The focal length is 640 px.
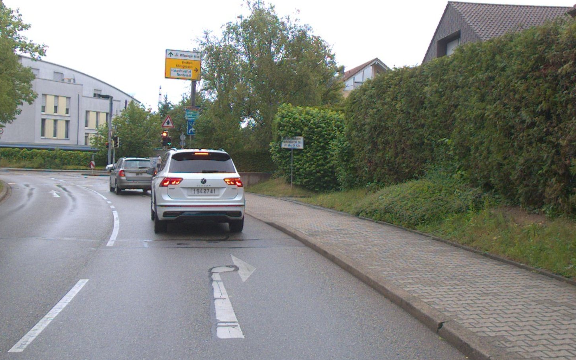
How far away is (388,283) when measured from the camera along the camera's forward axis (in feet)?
24.8

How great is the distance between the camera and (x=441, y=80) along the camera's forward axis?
14.5 metres

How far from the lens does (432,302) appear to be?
6.50 meters

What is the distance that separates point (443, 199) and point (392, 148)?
440cm

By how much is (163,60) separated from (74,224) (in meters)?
21.2

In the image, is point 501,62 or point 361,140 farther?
point 361,140

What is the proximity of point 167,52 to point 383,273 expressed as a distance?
28264 mm

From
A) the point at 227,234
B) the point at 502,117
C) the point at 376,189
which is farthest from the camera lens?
the point at 376,189

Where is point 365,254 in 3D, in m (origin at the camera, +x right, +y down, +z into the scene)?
(1.15, 1.06, 9.68)

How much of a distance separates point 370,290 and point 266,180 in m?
20.1

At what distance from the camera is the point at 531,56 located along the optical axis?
9.80 metres

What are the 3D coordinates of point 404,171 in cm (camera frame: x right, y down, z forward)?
(302, -21, 1678)

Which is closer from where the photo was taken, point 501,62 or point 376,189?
point 501,62

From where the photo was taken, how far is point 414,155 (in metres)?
16.0

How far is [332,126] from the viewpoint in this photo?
23.9 m

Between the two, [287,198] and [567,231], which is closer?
[567,231]

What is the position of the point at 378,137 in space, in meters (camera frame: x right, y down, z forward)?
(2.51, -1.11, 17.85)

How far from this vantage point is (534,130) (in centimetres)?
968

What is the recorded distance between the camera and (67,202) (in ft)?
68.7

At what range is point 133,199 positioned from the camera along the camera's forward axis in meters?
23.1

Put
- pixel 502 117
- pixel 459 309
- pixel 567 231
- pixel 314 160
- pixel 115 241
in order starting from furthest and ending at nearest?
pixel 314 160 → pixel 115 241 → pixel 502 117 → pixel 567 231 → pixel 459 309

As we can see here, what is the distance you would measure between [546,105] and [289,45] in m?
24.3

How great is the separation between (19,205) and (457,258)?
14.7m
